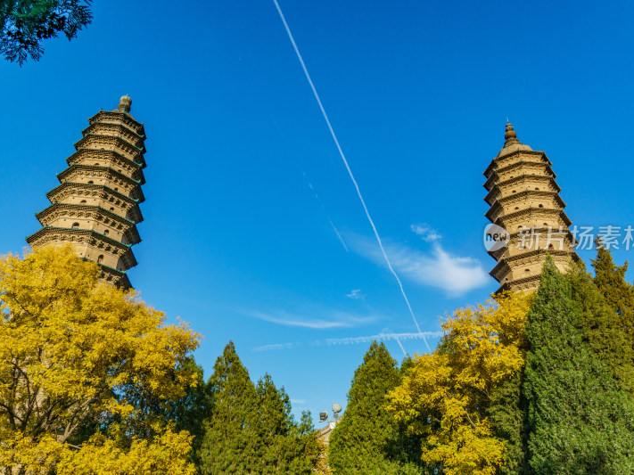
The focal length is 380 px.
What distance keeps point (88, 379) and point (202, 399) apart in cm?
750

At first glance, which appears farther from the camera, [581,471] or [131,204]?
[131,204]

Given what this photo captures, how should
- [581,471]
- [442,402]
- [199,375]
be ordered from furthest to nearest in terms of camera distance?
[199,375] > [442,402] > [581,471]

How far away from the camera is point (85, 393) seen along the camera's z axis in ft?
42.6

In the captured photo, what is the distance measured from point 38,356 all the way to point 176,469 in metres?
6.03

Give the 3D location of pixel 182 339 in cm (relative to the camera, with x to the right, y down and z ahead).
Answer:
(-553, 422, 1595)

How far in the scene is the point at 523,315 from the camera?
52.6ft

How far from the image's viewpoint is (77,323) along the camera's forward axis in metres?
14.1

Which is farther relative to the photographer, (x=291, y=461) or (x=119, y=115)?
(x=119, y=115)

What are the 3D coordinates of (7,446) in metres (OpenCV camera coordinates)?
(-9.53, 6.46, 12.06)

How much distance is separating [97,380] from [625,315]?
20.0 m

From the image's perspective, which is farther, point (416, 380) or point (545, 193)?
point (545, 193)

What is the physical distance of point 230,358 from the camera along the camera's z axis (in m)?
21.1

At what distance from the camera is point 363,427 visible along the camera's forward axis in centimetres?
2025

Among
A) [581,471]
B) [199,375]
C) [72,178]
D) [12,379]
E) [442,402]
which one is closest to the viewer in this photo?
[581,471]

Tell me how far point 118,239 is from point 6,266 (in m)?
13.9

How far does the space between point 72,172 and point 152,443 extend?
855 inches

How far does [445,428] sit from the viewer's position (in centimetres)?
1536

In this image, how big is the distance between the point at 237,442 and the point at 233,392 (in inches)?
101

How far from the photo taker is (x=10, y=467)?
11.6 m

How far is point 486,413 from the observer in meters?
16.3

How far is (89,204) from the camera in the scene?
26.7m

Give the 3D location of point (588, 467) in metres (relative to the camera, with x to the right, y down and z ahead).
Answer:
(7.94, 6.70, 11.05)
